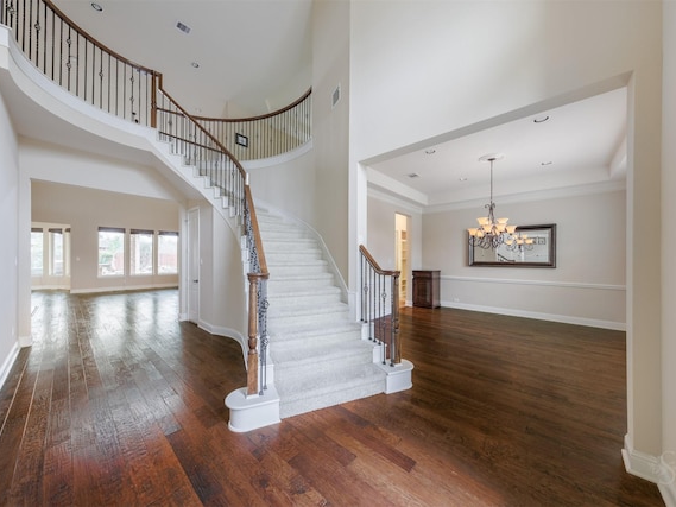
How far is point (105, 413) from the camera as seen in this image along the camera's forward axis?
228 cm

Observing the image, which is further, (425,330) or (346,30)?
(425,330)

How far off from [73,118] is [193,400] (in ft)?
11.6

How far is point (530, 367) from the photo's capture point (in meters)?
3.34

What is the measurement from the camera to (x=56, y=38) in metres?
5.51

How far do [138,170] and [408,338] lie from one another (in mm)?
5370

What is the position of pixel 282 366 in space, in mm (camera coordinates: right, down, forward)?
(-527, 1064, 2599)

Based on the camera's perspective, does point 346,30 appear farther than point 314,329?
Yes

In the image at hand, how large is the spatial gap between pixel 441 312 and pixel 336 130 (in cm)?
467

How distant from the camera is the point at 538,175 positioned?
18.6 ft

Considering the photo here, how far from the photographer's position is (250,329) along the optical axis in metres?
2.22

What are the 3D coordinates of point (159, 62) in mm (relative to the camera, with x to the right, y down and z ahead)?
(-3844, -4119, 5937)

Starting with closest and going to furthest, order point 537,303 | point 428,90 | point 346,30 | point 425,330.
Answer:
point 428,90 → point 346,30 → point 425,330 → point 537,303

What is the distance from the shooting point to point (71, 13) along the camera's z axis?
188 inches

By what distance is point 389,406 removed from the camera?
247cm

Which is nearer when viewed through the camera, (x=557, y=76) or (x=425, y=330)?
(x=557, y=76)

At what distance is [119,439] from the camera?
6.44ft

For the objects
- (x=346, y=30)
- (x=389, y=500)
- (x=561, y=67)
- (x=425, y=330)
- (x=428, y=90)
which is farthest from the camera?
(x=425, y=330)

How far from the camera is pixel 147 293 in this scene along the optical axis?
9307 mm

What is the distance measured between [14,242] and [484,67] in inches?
221

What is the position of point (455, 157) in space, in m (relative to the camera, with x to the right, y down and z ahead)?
(1.99, -1.62, 4.69)

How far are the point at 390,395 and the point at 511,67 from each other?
121 inches

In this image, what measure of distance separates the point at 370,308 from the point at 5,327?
4.10 m
